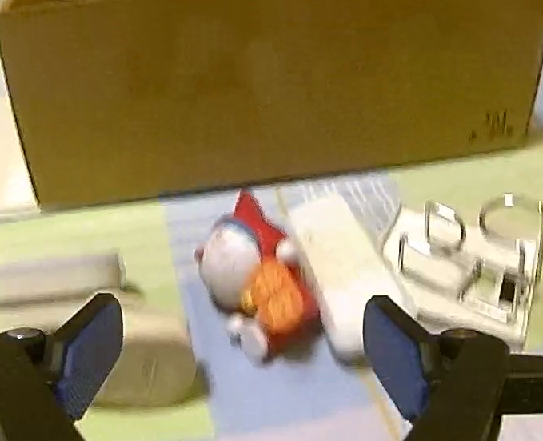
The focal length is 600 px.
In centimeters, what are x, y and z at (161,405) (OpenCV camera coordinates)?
(-4.6, 7.9, 24.1)

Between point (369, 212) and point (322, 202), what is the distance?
0.041 m

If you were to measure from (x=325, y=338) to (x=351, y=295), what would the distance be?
0.027 meters

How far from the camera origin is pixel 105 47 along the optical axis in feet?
0.952

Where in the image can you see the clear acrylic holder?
[468,267]

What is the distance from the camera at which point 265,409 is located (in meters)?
0.243

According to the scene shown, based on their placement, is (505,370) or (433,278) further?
(433,278)

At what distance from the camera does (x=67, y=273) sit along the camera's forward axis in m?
0.231

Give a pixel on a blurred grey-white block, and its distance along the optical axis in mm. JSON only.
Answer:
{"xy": [53, 280], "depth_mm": 229}

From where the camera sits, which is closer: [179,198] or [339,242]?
[339,242]

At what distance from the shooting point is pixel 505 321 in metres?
0.276

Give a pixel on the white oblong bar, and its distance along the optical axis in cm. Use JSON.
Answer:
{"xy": [332, 282], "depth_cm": 27.2}

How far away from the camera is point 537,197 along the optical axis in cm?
36.0

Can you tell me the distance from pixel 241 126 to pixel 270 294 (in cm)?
12.3

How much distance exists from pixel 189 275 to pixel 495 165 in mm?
220

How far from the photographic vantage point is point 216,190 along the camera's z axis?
0.368 metres

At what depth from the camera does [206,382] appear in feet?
0.835

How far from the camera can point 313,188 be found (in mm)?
368

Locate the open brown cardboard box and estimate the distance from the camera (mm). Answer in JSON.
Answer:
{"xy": [269, 50], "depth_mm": 310}

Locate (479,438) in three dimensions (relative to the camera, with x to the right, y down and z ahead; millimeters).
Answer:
(27, 29, 71)
